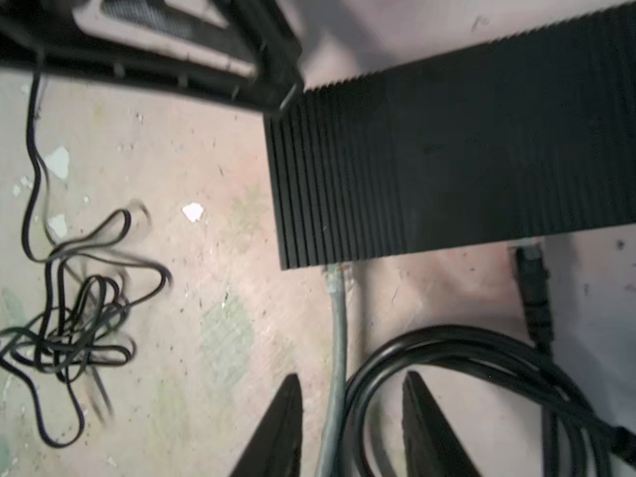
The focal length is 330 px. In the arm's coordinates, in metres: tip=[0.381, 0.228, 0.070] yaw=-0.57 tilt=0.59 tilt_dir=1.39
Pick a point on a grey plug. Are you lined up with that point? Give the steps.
Grey plug: pixel (336, 274)
Spot straight below the gripper: (373, 331)
Gap right in the image ≈ -0.014 m
Gap up in the image ≈ 0.024 m
Image right, in the arm's axes = (cos(yaw), sin(yaw)) = (cos(-0.57), sin(-0.57)) = (0.842, -0.540)
Image up, in the arm's axes = (-sin(yaw), cos(yaw)) = (0.540, 0.842)
Move = gap right × image right + gap up × image up = -0.014 × (0.842, -0.540) + 0.024 × (0.540, 0.842) = (0.001, 0.028) m
Goal = tip + move = (0.381, 0.228) + (0.001, 0.028) = (0.382, 0.256) m
Distance to move = √(0.001² + 0.028²) = 0.028 m
Lined up (within 0.02 m)? 0.028 ≥ 0.02, so no
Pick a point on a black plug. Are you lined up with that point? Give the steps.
Black plug: pixel (528, 265)
Spot straight below the gripper: (373, 331)
Gap right in the image ≈ 0.059 m
Gap up in the image ≈ 0.031 m
Image right, in the arm's axes = (cos(yaw), sin(yaw)) = (cos(-0.57), sin(-0.57)) = (0.842, -0.540)
Image up, in the arm's axes = (-sin(yaw), cos(yaw)) = (0.540, 0.842)
Move = gap right × image right + gap up × image up = 0.059 × (0.842, -0.540) + 0.031 × (0.540, 0.842) = (0.066, -0.006) m
Goal = tip + move = (0.381, 0.228) + (0.066, -0.006) = (0.447, 0.222) m
Distance to move = √(0.066² + (-0.006)²) = 0.066 m
Lined up (within 0.02 m)? 0.066 ≥ 0.02, so no
